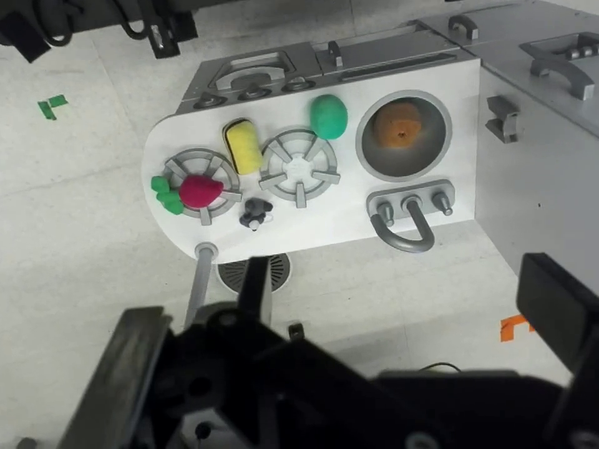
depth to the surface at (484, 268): 66in
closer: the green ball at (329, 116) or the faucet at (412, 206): the green ball
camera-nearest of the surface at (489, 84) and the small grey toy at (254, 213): the surface at (489, 84)
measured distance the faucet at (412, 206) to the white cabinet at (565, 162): 13in
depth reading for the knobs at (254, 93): 30in
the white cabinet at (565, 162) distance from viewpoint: 21in
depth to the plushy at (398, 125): 30in
